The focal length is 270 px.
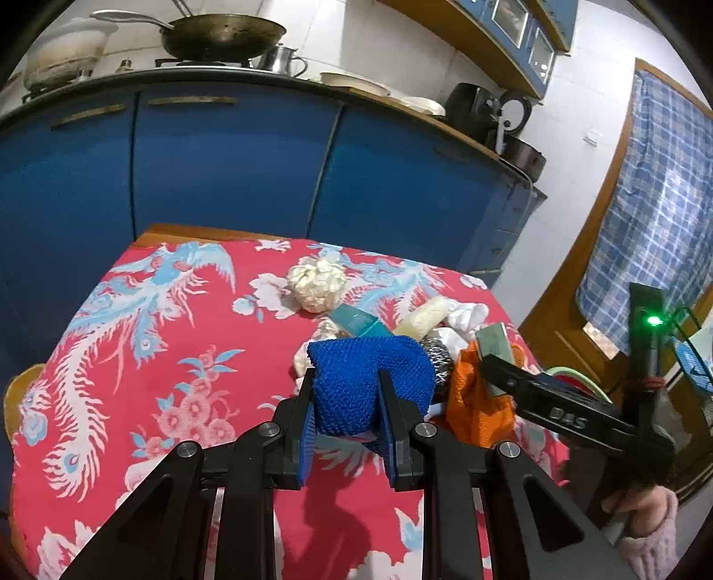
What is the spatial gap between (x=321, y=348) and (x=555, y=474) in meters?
0.279

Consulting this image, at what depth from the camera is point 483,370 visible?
18.0cm

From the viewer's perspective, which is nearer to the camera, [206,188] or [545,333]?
[206,188]

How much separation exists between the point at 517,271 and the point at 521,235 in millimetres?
205

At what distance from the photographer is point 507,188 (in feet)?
2.984

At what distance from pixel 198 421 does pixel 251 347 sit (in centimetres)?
8.3

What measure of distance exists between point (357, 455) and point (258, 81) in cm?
53.0

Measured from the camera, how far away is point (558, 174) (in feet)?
3.329

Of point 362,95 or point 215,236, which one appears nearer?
point 215,236

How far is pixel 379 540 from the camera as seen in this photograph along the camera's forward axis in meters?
0.129

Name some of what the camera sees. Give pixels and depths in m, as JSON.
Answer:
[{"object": "blue knitted rag", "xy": [370, 384], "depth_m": 0.112}, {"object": "red floral tablecloth", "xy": [134, 357], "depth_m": 0.175}, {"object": "steel scourer", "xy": [439, 357], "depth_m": 0.226}]

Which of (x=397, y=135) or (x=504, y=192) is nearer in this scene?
(x=397, y=135)

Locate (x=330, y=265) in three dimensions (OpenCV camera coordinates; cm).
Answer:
(-2.0, -3.9, 26.6)

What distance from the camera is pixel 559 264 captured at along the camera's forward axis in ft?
3.703

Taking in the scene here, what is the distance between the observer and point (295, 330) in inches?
10.10

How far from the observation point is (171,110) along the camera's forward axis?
0.288m

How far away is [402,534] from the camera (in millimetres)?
135

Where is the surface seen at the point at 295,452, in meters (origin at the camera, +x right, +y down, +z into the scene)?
(-0.015, 0.041, 0.068)
